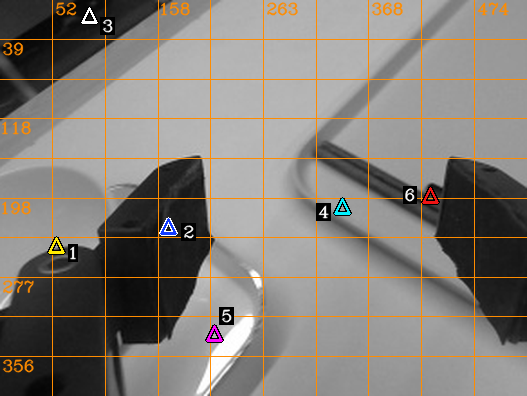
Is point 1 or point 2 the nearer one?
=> Point 2.
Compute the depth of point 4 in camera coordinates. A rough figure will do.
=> 237mm.
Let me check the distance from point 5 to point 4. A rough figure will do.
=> 103mm.
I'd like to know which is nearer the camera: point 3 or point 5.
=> Point 5.
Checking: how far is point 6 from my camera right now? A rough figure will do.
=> 220mm.
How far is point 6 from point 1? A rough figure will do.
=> 224mm.
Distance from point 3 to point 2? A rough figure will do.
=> 1930mm.
